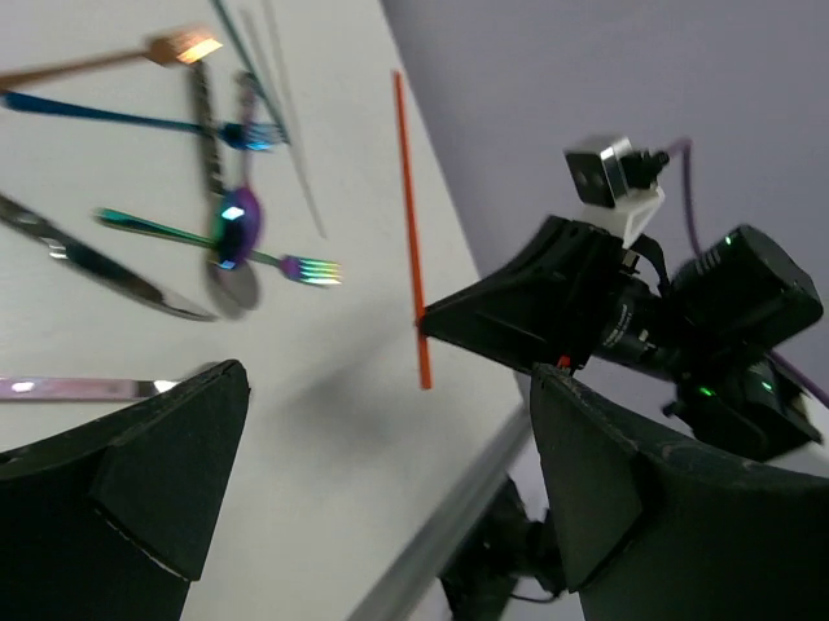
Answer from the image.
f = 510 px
**Question:** How far is the knife at (70, 251) from me, looking through this camera?
1. 31 cm 2. 64 cm
**Answer:** 1. 31 cm

**Question:** sideways offset the iridescent spoon at (237, 227) vs gripper
1. left by 13 cm 2. right by 13 cm
**Answer:** 1. left by 13 cm

**Question:** Is the knife at (70, 251) leftwards compared to the claw?
1. Yes 2. No
**Answer:** 1. Yes

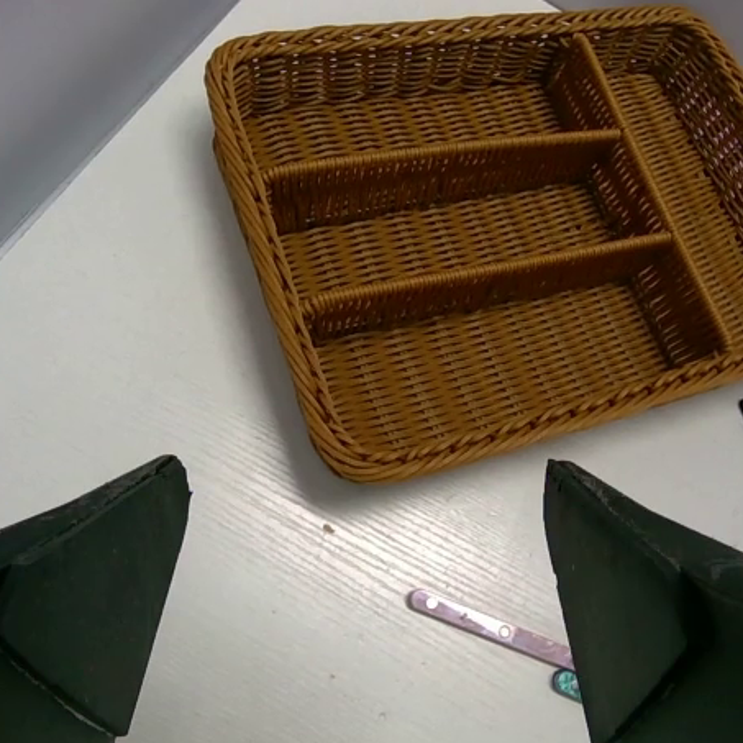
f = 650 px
**Question:** How far is the wicker tray at (527, 228) from me, looking through this camera?
1. 46 cm 2. 67 cm
**Answer:** 1. 46 cm

**Question:** sideways offset the wicker tray at (527, 228) vs gripper
1. right by 10 cm 2. left by 10 cm
**Answer:** 1. right by 10 cm

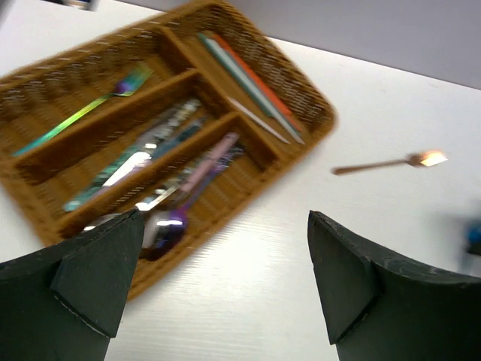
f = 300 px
**Question:** How far is the iridescent fork at (136, 78) from me, looking through this camera?
1. 70 cm 2. 112 cm 3. 44 cm
**Answer:** 3. 44 cm

**Question:** sideways offset the brown wicker tray at (46, 92) vs gripper
1. left by 24 cm 2. right by 24 cm
**Answer:** 1. left by 24 cm

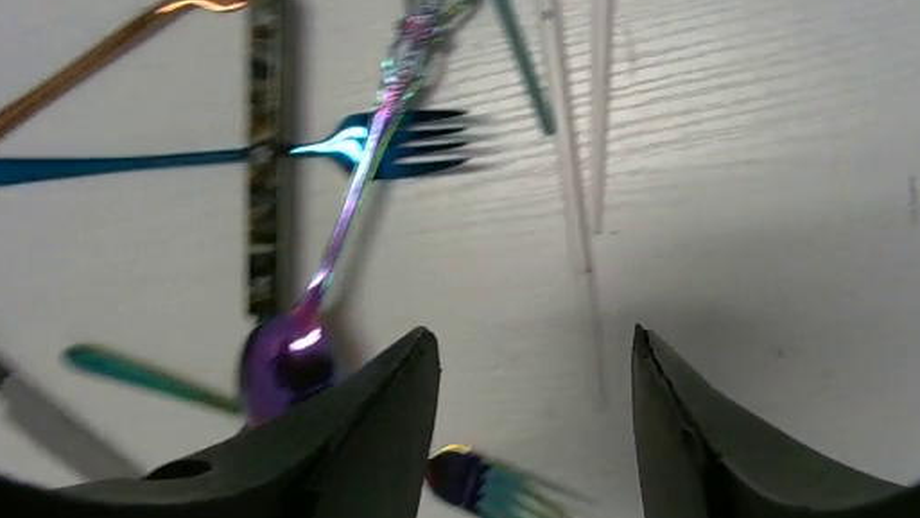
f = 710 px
**Question:** How far is the iridescent purple-blue spoon at (286, 357) from me, looking through this camera?
1. 10 cm 2. 24 cm 3. 16 cm 4. 7 cm
**Answer:** 2. 24 cm

**Question:** sideways offset the silver knife at (51, 427) vs gripper
1. left by 20 cm 2. right by 20 cm
**Answer:** 1. left by 20 cm

